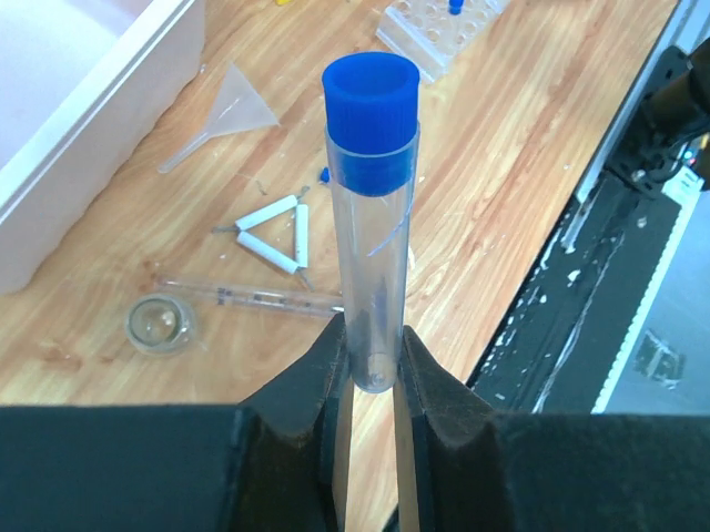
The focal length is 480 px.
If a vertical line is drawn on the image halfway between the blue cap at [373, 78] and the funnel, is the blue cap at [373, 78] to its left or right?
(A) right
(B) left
A
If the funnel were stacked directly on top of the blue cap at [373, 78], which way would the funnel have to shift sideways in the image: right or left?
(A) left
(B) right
B
